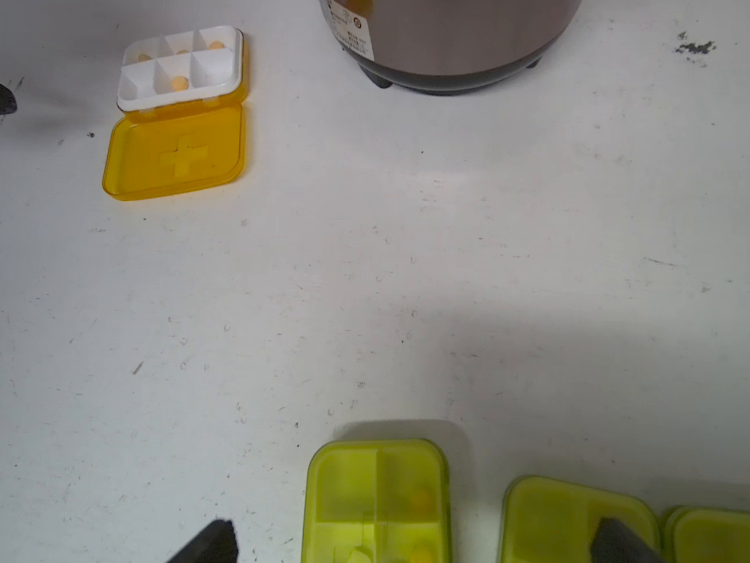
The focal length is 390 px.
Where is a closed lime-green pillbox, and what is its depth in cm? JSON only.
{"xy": [377, 551], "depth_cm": 17.7}
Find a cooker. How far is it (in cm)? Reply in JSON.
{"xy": [451, 30], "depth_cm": 21.9}
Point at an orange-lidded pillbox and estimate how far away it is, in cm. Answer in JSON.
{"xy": [179, 115], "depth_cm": 29.4}
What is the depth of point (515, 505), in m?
0.18
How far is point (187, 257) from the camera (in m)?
0.26
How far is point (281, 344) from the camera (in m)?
0.23
